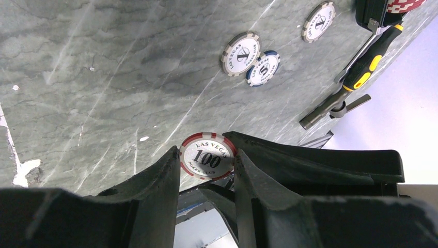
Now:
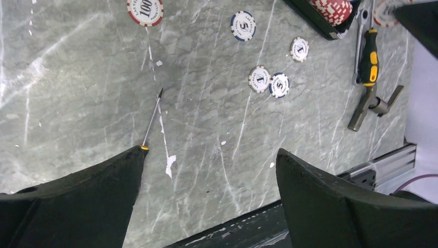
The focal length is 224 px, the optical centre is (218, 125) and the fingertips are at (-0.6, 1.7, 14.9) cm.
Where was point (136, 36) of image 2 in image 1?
out of view
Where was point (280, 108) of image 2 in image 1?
[247, 99]
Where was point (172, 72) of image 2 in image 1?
out of view
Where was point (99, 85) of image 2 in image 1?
out of view
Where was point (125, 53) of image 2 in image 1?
out of view
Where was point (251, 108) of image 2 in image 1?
[208, 96]
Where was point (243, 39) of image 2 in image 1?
out of view
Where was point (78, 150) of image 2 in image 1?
out of view
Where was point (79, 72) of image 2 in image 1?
out of view
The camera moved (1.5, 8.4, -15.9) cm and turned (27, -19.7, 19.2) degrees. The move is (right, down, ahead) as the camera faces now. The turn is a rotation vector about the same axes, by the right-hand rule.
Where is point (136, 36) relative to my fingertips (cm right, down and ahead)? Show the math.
Match in image 1: out of view, so can't triangulate
Estimated depth: about 25.6 cm
Right of the camera = (x - centre x) * depth / focal length = (136 - 218) * 25.6 / 224 = -9.4 cm
Down from the camera = (y - centre y) * depth / focal length = (36 - 125) * 25.6 / 224 = -10.2 cm
From the fingertips = (right, down, depth) - fingertips = (-9.4, -10.2, 25.6) - (-0.6, 1.7, 14.9) = (-8.8, -11.9, 10.7) cm
Is that point where the fingertips would close? no
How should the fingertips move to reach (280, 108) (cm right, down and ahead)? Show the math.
Match in image 1: (247, 99)
Lens distortion: small
Corrected for the turn = (247, 99) rotated by (-27, 19.7, -19.2) degrees = (343, 186)
Parallax in y = 186 - 108 = 78 px
Pixels from centre = 186 - 125 = 61 px
Depth = (focal length * move down - pixels from centre * move ahead) / parallax = (224 * 8.4 - 61 * (-15.9)) / 78 = (1881.6 - (-969.9)) / 78 = 2851.5 / 78 = 36.6 cm
Right of the camera = (x - centre x) * depth / focal length = (280 - 218) * 36.6 / 224 = 10.1 cm
Down from the camera = (y - centre y) * depth / focal length = (108 - 125) * 36.6 / 224 = -2.8 cm
From the fingertips = (right, down, depth) - fingertips = (10.1, -2.8, 36.6) - (-0.6, 1.7, 14.9) = (10.7, -4.5, 21.7) cm
Is that point where the fingertips would close? no
